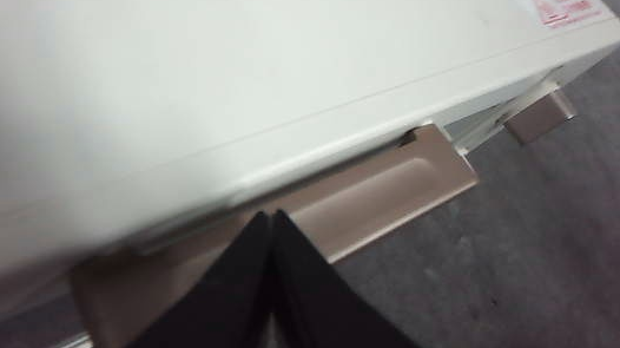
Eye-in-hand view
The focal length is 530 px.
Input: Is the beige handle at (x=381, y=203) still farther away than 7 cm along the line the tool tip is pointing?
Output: Nope
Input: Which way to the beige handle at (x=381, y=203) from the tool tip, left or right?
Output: right
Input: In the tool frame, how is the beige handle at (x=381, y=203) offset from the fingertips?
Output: Right 3.4 cm / down 2.1 cm / forward 4.3 cm
